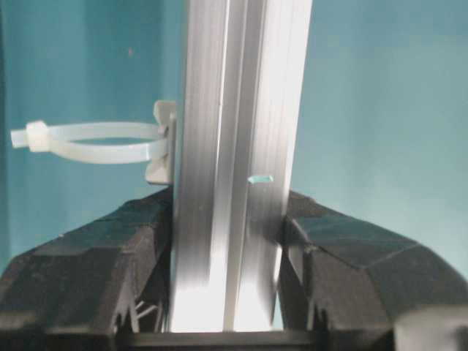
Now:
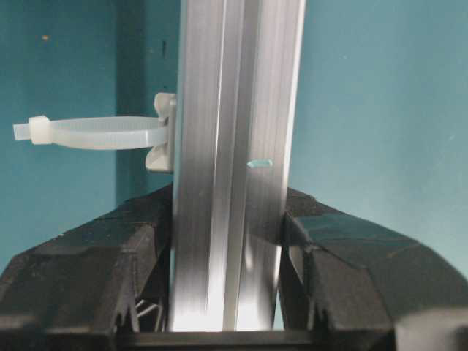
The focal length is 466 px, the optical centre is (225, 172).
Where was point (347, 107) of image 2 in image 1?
[318, 102]
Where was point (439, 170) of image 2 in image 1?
[376, 142]
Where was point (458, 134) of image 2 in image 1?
[388, 120]
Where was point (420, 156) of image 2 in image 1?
[364, 133]
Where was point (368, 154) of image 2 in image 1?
[331, 131]
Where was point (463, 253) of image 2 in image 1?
[393, 196]
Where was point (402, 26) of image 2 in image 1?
[352, 52]
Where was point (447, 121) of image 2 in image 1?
[381, 111]
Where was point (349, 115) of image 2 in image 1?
[319, 106]
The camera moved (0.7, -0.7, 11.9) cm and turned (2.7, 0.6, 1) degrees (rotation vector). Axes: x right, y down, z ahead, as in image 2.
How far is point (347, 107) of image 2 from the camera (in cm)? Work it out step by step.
In image 1: (318, 102)
Lens distortion: small
With the camera's turn undone = (318, 102) rotated by (-2.7, -0.6, -1) degrees = (311, 123)
Parallax in x = 311 − 347 = -36 px
Pixels from centre = 311 − 225 = 86 px
Depth = (focal length × move right − pixels from centre × move ahead) ÷ parallax = (466 × 0.7 − 86 × 11.9) ÷ (-36) = (326.2 − 1023.4) ÷ (-36) = -697.2 ÷ (-36) = 19.4 cm
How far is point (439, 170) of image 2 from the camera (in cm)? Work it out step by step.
In image 1: (376, 142)
Lens distortion: small
With the camera's turn undone = (376, 142) rotated by (-2.7, -0.6, -1) degrees = (370, 161)
Parallax in x = 370 − 439 = -69 px
Pixels from centre = 370 − 225 = 145 px
Depth = (focal length × move right − pixels from centre × move ahead) ÷ parallax = (466 × 0.7 − 145 × 11.9) ÷ (-69) = (326.2 − 1725.5) ÷ (-69) = -1399.3 ÷ (-69) = 20.3 cm
